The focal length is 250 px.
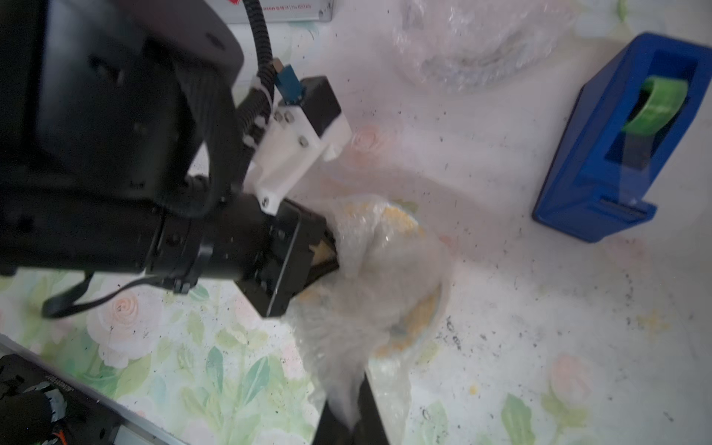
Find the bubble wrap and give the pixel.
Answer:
[369, 346]

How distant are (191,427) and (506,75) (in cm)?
51.4

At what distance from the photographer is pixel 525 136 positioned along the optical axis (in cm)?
26.7

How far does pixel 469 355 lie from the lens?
0.247 m

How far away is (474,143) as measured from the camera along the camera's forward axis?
27.5cm

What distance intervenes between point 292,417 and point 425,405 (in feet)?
0.462

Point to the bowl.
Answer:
(389, 277)

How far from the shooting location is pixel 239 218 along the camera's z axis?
15.2 cm

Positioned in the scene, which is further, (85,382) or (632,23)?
(85,382)

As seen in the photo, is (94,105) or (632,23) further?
(632,23)

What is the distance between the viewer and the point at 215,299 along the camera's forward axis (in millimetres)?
299

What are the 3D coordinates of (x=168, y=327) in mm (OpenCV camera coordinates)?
(-220, 110, 303)

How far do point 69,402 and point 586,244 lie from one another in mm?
608

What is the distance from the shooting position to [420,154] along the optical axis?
0.928 feet

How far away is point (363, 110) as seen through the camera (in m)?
0.301

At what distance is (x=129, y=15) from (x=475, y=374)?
0.315 m

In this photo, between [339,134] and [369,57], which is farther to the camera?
[369,57]

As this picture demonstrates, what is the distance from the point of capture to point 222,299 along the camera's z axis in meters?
0.297

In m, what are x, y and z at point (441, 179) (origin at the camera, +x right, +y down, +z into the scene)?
(0.101, -0.052, 0.275)
